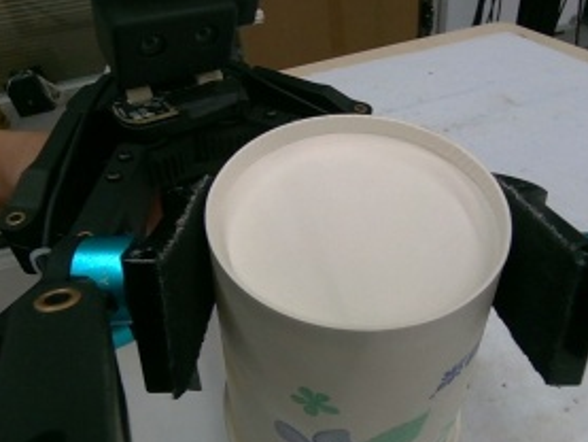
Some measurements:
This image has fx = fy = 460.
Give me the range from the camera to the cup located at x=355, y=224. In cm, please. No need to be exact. Roughly 9 cm
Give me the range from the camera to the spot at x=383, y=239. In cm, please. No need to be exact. Roughly 8 cm
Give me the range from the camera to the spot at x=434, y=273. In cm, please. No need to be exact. Roughly 8 cm
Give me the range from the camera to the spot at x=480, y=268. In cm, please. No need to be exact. Roughly 8 cm
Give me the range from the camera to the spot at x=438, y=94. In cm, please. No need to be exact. Roughly 46 cm
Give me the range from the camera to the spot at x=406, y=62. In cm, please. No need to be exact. Roughly 54 cm
